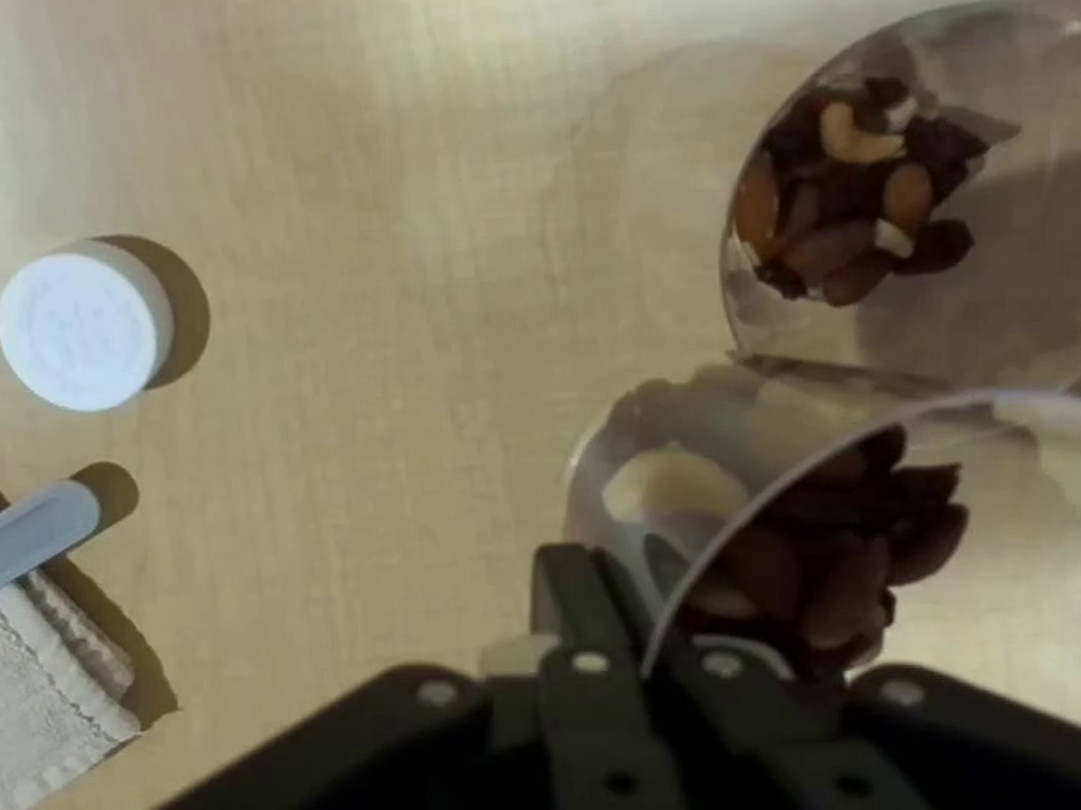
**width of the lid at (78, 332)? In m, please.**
0.048 m.

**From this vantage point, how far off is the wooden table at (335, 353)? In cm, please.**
31.0 cm.

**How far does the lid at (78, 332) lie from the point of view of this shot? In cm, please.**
29.3 cm.

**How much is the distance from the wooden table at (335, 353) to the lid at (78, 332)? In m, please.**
0.070 m.

